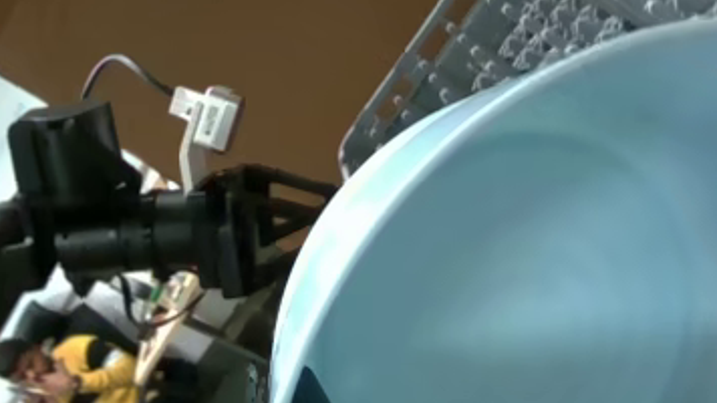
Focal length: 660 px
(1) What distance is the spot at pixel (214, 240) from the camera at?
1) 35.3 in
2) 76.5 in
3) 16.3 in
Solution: 3
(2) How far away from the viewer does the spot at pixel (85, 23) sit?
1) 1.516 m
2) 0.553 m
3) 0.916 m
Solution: 3
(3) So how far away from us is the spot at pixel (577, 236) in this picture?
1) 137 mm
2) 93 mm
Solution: 1
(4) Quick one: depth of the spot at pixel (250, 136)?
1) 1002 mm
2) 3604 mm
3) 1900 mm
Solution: 1
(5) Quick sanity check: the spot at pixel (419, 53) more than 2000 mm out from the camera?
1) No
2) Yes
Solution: 1
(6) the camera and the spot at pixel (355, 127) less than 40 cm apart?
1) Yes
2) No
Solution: 2
